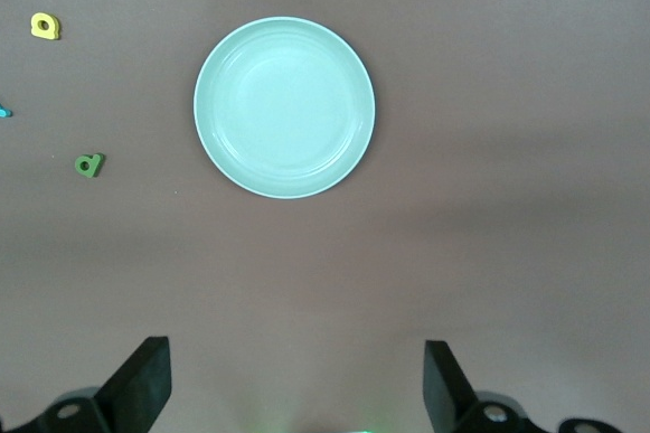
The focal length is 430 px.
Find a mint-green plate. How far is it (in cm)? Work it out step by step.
Pixel: (285, 94)
Edges: (284, 17), (284, 198)
Size in the image = 198 - 17 = 181 px
Physical size ≈ 19.8 cm
Depth = focal length * physical size / size in the image = 430 * 19.8 / 181 = 47.0 cm
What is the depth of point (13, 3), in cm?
45.7
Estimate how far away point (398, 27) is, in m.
0.47
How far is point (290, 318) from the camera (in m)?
0.59
